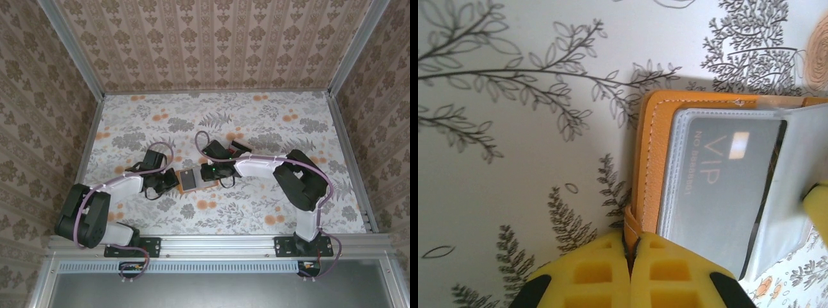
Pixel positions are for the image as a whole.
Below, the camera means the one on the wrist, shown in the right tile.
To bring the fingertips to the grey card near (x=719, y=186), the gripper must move 3.8 cm to the right, 1.4 cm up and 1.9 cm forward.
